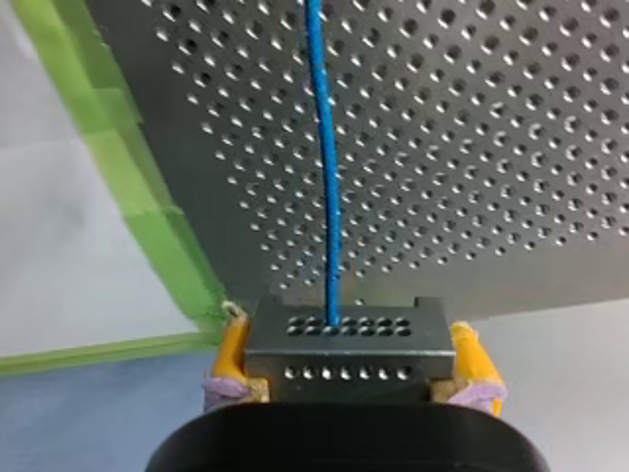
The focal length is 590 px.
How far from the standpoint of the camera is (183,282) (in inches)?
17.94

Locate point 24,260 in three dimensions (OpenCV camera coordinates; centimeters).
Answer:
(-22.3, 1.9, 46.9)

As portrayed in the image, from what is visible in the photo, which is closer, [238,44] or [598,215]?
[238,44]

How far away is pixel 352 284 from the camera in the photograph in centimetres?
43.9

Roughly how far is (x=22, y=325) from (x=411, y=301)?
335mm

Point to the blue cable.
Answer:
[327, 177]

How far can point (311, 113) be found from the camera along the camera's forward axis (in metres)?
0.35

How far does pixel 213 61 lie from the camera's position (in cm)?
34.1

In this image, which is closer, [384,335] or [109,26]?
[384,335]

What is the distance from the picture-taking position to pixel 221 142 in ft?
1.22

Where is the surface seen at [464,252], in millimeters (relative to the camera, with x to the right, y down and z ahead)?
(105, 12, 408)

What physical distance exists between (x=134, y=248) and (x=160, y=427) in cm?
28.4

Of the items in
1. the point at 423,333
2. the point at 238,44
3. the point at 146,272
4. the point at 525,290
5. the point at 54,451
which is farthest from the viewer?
the point at 54,451

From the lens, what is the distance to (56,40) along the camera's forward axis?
34.3cm

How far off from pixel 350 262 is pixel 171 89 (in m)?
0.17

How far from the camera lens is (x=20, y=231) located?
44.8 cm

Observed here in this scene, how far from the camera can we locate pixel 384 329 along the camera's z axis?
11.9 centimetres

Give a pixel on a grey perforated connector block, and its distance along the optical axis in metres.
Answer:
(346, 335), 0.118 metres

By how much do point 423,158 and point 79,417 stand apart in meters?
0.49
